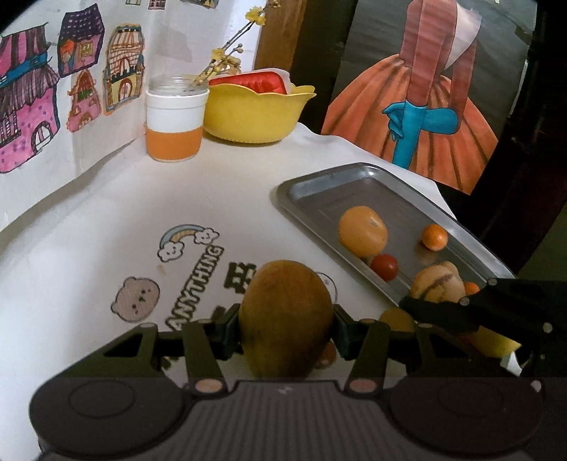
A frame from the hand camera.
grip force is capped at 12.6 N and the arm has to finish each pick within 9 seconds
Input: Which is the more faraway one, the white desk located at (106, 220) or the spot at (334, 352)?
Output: That would be the white desk located at (106, 220).
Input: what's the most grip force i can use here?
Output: you can use up to 12.6 N of grip force.
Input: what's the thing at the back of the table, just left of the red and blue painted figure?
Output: it's a yellow bowl with something red in it.
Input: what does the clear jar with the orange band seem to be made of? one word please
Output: glass
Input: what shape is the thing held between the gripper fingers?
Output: it's roundish, like a slightly uneven ball.
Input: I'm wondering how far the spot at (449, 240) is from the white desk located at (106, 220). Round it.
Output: That's roughly 0.40 m.
